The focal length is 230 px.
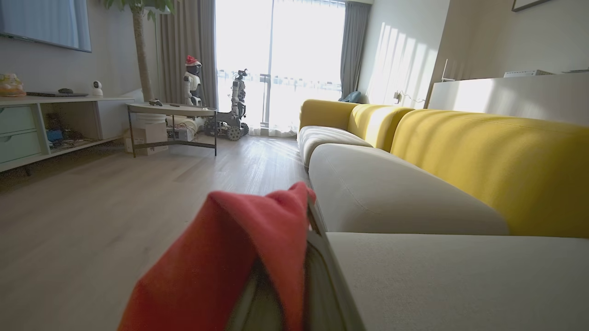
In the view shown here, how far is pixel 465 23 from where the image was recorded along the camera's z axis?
1.866 metres

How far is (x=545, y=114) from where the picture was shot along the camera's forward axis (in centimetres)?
99.2

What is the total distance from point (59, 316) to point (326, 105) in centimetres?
282.8

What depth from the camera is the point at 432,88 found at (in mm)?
1864

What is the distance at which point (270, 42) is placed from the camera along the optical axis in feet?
12.341

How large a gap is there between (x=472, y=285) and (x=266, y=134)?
3737 mm

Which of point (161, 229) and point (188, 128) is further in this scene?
point (188, 128)

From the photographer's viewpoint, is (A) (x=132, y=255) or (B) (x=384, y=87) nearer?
(A) (x=132, y=255)

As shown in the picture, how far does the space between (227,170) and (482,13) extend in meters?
2.565

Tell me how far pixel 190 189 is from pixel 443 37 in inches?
92.13

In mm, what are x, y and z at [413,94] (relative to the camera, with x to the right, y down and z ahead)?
(1119, -657, 2117)

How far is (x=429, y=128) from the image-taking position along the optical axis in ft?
4.349

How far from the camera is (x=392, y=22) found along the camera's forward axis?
2.826 m

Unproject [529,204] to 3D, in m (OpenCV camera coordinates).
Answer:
(0.778, 0.129, 0.729)

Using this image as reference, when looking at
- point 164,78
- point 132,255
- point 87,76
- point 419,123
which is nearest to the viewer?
point 132,255

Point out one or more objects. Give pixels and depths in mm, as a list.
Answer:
- round table (172, 110): 2041 mm

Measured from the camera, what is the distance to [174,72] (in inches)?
139.84

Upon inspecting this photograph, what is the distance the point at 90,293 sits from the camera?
72.5 centimetres
